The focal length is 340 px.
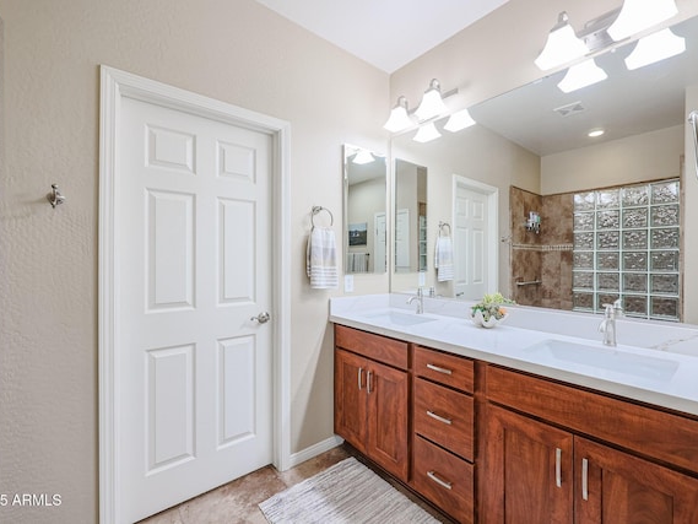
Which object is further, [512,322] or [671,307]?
[512,322]

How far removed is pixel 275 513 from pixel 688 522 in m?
1.53

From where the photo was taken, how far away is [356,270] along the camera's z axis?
229 cm

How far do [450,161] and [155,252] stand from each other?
1.75 meters

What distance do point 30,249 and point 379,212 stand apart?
180 cm

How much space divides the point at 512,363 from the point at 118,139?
1.85 m

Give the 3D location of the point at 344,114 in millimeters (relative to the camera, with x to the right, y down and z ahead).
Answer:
(-26, -966, 2217)

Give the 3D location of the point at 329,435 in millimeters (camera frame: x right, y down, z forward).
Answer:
(-119, 1103, 2157)

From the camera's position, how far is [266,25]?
1.88 m

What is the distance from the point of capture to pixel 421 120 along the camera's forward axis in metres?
2.24

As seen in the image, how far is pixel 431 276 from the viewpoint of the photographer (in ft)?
7.46

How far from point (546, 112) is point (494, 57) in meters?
0.47

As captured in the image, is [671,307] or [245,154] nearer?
[671,307]

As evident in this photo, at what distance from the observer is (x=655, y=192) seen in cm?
132

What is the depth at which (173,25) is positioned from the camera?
63.3 inches

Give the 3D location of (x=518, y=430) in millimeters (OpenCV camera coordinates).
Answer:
(611, 604, 1181)

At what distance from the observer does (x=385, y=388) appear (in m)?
1.73

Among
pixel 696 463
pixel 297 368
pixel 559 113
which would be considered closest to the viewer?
pixel 696 463

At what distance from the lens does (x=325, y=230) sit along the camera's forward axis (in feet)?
6.77

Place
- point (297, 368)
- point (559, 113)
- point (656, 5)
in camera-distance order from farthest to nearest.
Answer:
point (297, 368)
point (559, 113)
point (656, 5)

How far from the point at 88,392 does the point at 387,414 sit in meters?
1.32

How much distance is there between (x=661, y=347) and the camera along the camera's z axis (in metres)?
1.28

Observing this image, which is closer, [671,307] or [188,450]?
[671,307]
